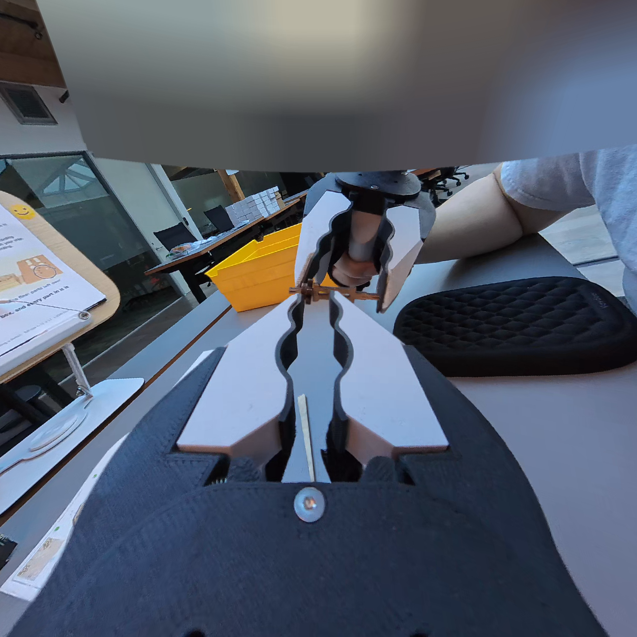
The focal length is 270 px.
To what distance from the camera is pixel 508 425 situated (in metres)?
0.183

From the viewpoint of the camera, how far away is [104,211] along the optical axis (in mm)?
3949

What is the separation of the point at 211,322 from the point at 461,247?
497mm

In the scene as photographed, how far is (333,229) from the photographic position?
200 mm

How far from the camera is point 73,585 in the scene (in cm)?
4.4

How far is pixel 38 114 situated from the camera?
335.2 centimetres

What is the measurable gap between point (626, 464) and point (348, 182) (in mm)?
246

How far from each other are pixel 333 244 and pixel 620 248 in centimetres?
22.4

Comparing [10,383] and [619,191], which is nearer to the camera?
[619,191]

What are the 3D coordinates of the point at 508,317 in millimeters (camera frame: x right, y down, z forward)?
(174, -1, 246)

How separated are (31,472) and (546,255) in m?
0.706

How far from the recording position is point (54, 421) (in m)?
0.435

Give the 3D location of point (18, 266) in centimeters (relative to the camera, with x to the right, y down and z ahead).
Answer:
(-40.0, -7.0, 35.6)

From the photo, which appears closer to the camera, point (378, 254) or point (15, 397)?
point (378, 254)

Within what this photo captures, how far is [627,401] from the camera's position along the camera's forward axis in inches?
6.60

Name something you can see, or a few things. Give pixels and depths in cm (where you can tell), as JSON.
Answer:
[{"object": "strip", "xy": [308, 291]}, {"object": "instruction stand", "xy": [51, 275], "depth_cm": 37.7}]

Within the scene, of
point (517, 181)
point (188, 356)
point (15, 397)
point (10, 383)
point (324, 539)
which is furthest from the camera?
point (10, 383)

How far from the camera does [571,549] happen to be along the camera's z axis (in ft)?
0.411
